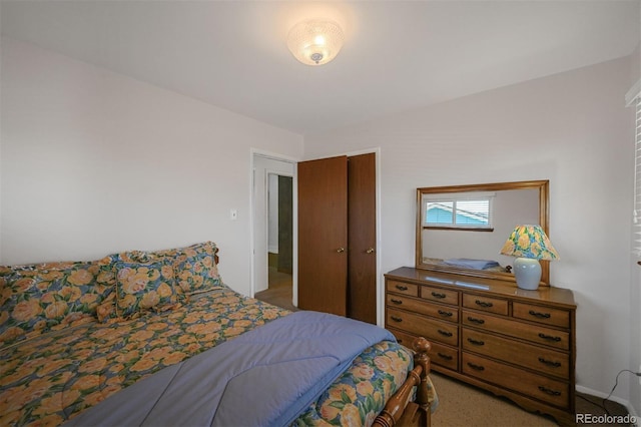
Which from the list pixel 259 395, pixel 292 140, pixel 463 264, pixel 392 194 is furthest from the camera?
pixel 292 140

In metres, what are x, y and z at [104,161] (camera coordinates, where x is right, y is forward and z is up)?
(-1.64, 1.93, 0.39)

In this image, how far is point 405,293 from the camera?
2.26 metres

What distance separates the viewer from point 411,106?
2645 millimetres

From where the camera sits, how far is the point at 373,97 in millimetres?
2428

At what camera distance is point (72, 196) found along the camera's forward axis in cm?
179

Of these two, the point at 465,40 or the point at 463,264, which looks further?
the point at 463,264

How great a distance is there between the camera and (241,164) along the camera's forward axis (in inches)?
113

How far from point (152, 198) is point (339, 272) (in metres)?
2.08

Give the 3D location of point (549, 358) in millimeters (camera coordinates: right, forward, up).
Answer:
(1496, 1658, -946)

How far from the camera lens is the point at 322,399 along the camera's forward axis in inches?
34.9

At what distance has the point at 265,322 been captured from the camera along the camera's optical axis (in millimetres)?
1498

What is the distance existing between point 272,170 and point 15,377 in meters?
3.69

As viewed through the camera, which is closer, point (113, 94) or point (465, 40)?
point (465, 40)

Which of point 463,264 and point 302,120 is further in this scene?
point 302,120

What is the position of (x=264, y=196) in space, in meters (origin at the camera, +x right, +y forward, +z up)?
(-0.93, 4.24, 0.28)

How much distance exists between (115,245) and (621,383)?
379 cm

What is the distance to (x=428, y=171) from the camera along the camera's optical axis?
2586mm

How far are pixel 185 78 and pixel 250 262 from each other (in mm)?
1902

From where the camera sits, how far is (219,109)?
8.72 ft

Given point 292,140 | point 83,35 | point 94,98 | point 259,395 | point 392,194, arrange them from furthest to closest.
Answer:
point 292,140, point 392,194, point 94,98, point 83,35, point 259,395

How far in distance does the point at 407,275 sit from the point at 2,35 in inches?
131

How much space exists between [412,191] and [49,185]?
2957 millimetres
